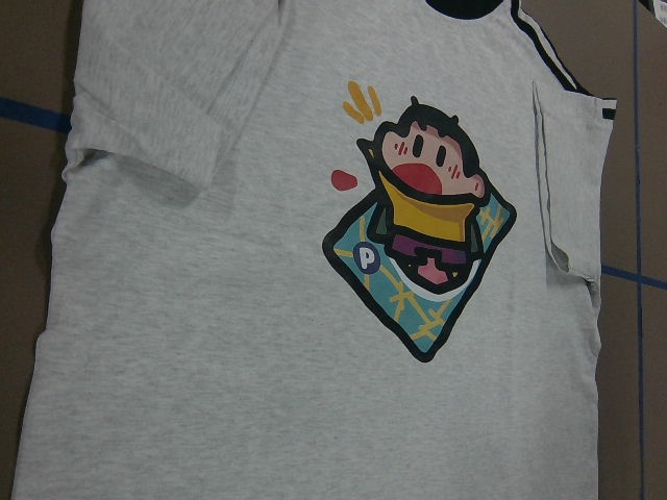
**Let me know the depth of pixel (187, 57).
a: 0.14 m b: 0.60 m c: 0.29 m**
c: 0.29 m

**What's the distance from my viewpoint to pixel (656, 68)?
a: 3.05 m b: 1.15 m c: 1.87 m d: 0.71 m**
d: 0.71 m

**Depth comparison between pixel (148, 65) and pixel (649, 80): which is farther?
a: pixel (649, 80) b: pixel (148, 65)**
a: pixel (649, 80)

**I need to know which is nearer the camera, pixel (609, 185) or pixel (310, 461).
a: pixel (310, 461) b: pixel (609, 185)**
a: pixel (310, 461)

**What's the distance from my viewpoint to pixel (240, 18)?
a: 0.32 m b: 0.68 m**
a: 0.32 m

